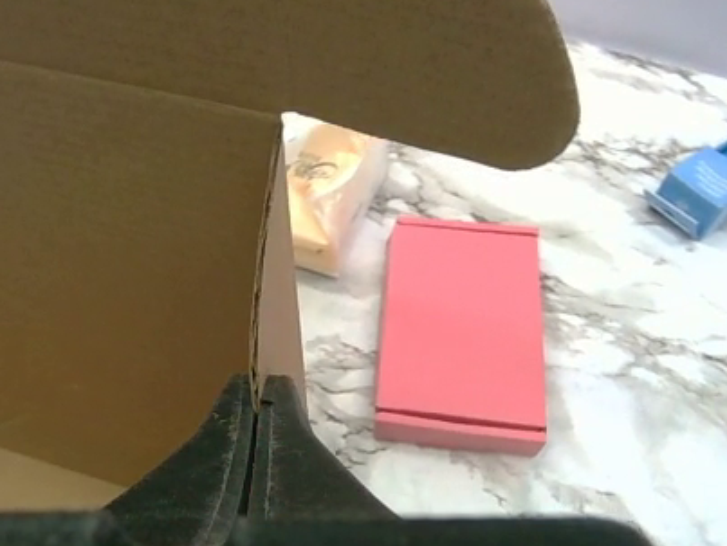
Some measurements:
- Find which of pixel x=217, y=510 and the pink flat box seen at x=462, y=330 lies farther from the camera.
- The pink flat box seen at x=462, y=330.
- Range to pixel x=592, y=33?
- Approximately 55.5 centimeters.
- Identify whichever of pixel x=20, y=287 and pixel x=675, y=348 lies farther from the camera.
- Pixel x=675, y=348.
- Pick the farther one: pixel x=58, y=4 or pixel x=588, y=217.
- Pixel x=588, y=217.
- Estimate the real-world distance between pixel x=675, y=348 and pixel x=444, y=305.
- Approximately 12.8 centimeters.
